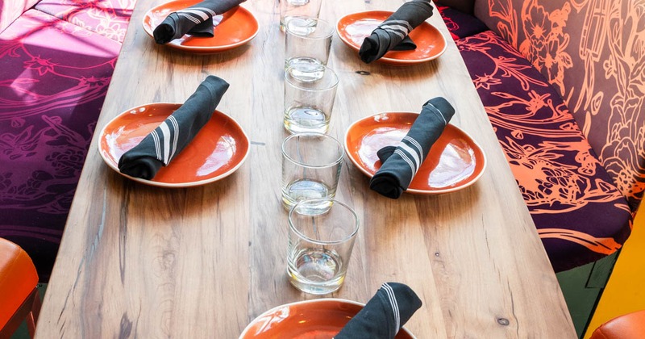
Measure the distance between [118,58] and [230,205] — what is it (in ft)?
1.85

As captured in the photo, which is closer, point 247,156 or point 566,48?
point 247,156

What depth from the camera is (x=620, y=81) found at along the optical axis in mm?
1691

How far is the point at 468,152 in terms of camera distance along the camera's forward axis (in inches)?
47.8

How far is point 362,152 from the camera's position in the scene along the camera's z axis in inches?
46.4

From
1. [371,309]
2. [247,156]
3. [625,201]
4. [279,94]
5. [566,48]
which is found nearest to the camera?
[371,309]

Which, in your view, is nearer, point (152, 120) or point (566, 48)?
point (152, 120)

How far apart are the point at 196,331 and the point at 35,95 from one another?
123 centimetres

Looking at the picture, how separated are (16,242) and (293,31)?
2.52ft

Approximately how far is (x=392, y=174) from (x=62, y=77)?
1.25 m

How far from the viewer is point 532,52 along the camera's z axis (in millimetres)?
2162

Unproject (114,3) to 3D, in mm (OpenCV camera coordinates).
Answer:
(-725, -579, 2299)

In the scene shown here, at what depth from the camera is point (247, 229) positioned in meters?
0.99

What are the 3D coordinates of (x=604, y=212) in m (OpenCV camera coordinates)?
(0.68, 0.10, 1.58)

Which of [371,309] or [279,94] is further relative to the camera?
[279,94]

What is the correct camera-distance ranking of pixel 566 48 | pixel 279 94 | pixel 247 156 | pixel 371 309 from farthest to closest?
1. pixel 566 48
2. pixel 279 94
3. pixel 247 156
4. pixel 371 309

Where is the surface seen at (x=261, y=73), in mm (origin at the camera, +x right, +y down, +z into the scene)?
(-130, -205, 1410)

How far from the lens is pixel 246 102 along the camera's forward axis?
51.5 inches

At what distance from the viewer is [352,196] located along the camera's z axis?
1.08 metres

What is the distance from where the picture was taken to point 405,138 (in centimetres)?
113

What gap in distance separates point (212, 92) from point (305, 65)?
27 cm

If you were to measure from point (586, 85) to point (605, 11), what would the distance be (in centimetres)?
21

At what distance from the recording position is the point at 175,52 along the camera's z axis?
146cm
